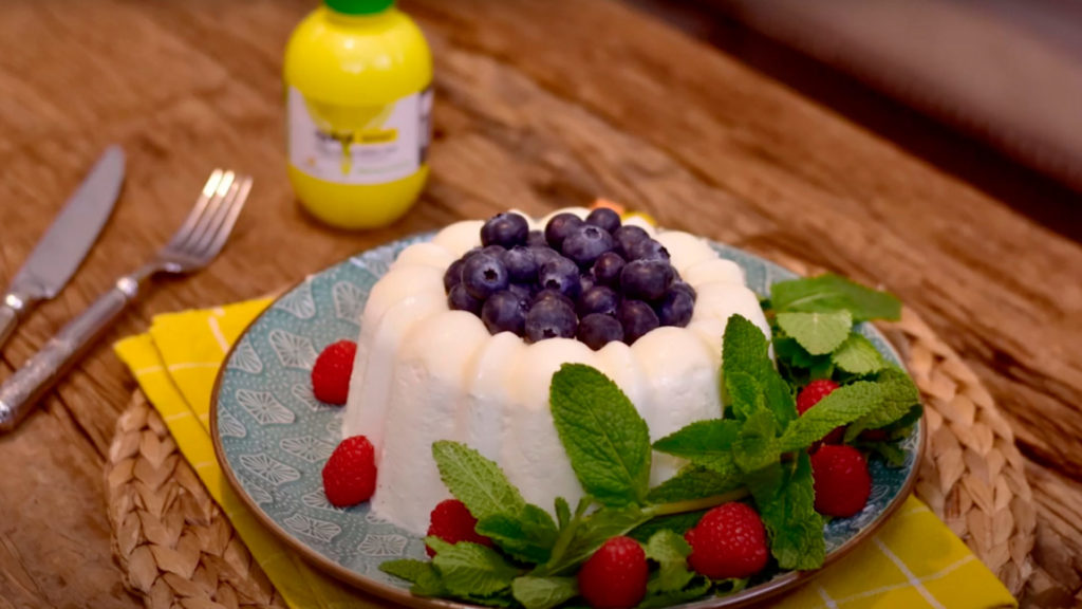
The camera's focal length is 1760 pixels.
- So how far away from us is the woven straw placemat in this picture (millimeters)? Tell me briefly.
- Somewhere near 642 mm.
- Which is the more distant of the white molded dessert at x=514, y=374 and the silver knife blade? Tell me briefly.
- The silver knife blade is more distant.
- Find the distance between the pile of blueberries and the camera. In millimeters, please. Tell me briefly.
- Roughly 673 mm.
- Quick one: depth of pixel x=1022, y=253 (millimeters)? Tell me briefly.
- Approximately 881 mm.
- Please tell me whether the red raspberry at x=728, y=542 or pixel x=795, y=211 is farther from the camera. Tell me briefly.
- That's pixel x=795, y=211.
- Measure how far the woven straw placemat at x=228, y=575 and the white molded dessert at x=514, y=374 are from each other. In millimeters, please. Tell me briefly.
- Roughly 128 mm.
